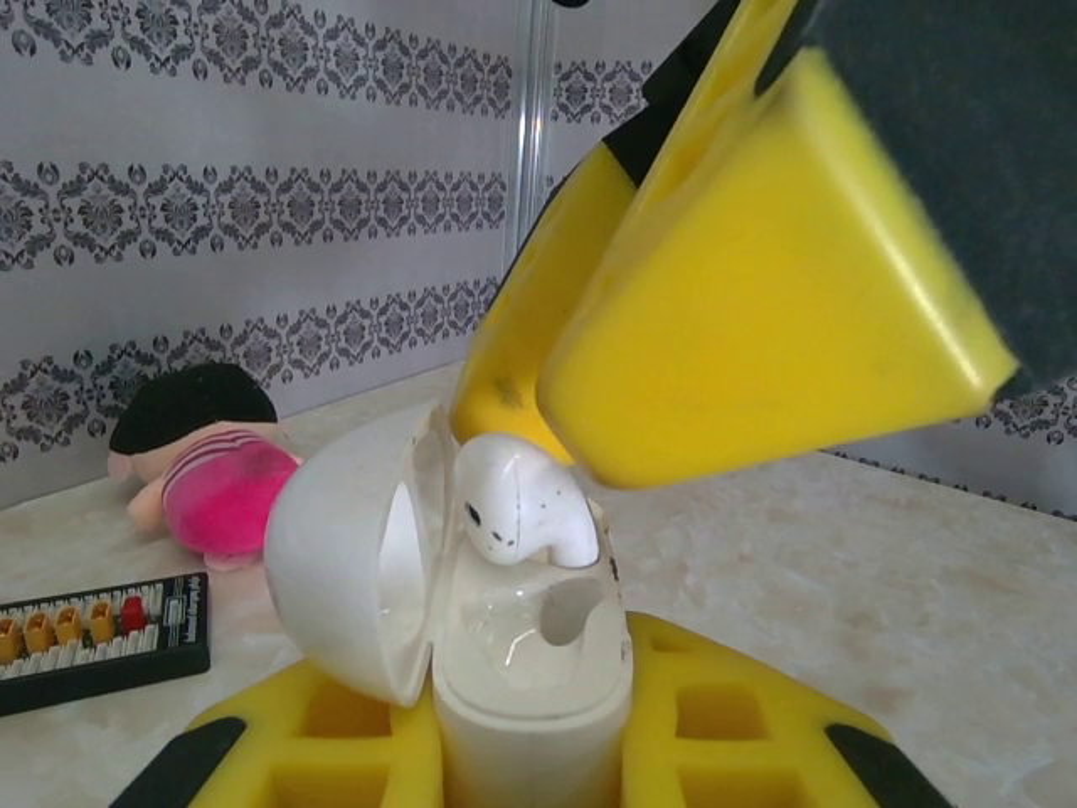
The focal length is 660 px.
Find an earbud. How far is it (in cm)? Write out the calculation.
Location: (522, 500)
Endpoints: (458, 499), (584, 499)
Span in pixels = 584 - 458 = 126 px
Real span: about 1.6 cm
Distance from the camera = focal length * real span / span in pixels = 660 * 1.6 / 126 = 8.4 cm
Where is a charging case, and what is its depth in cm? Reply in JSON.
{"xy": [382, 590], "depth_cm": 6.0}
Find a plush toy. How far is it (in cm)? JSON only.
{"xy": [196, 433], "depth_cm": 45.8}
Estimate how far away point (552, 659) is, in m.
0.066
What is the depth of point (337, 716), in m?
0.068
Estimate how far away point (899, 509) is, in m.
0.566
